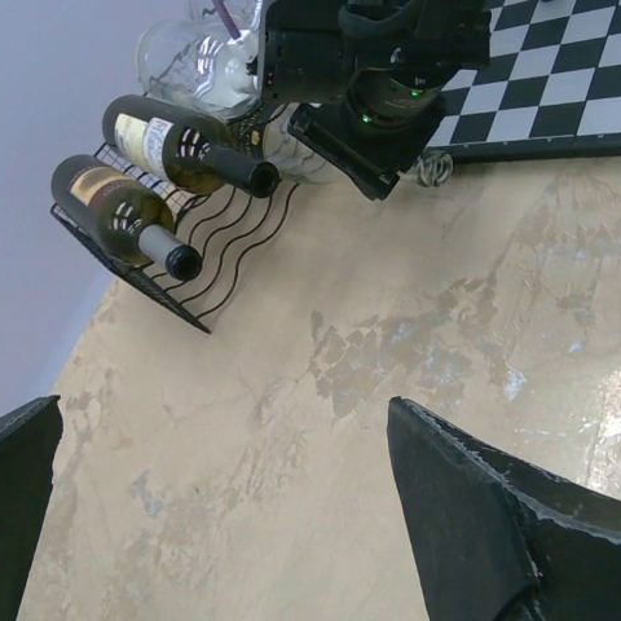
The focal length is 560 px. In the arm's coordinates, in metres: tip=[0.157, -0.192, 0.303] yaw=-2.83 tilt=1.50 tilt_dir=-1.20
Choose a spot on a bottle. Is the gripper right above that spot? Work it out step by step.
Bottle: at (117, 210)
Going straight down, the gripper lands at: (511, 586)
Gap right in the image ≈ -0.220 m
Gap up in the image ≈ 0.311 m
Image right, in the arm's axes = (cos(yaw), sin(yaw)) = (cos(-2.83), sin(-2.83)) = (-0.952, -0.307)
Image up, in the arm's axes = (-sin(yaw), cos(yaw)) = (0.307, -0.952)
Move = gap right × image right + gap up × image up = -0.220 × (-0.952, -0.307) + 0.311 × (0.307, -0.952) = (0.305, -0.229) m
New position = tip + move = (0.157, -0.192) + (0.305, -0.229) = (0.462, -0.421) m
Length of the move = √(0.305² + (-0.229)²) = 0.381 m
Lined up (within 0.02 m)? 0.381 ≥ 0.02, so no
